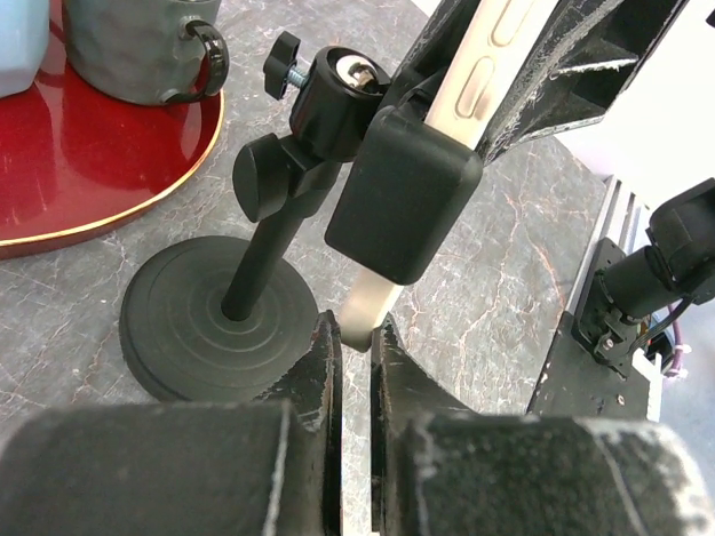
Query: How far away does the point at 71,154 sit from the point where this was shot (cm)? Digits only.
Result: 27.2
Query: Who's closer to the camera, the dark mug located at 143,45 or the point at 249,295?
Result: point at 249,295
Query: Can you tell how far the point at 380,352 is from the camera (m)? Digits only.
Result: 0.109
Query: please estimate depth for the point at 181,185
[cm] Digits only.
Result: 27.4
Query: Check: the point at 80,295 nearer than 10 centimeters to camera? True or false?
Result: False.
